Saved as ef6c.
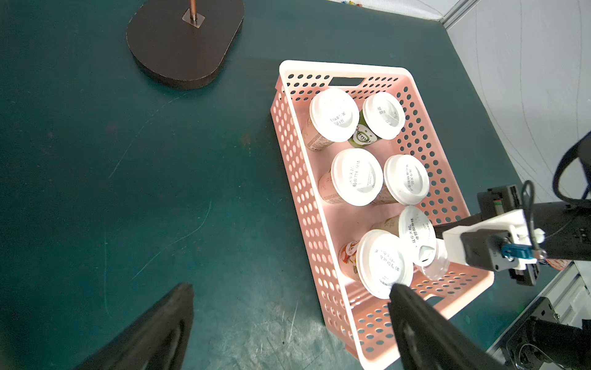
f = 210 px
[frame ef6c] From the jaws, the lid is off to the right as seen in the photo.
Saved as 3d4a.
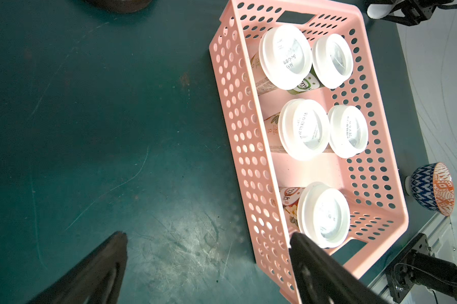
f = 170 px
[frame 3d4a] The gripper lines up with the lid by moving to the right.
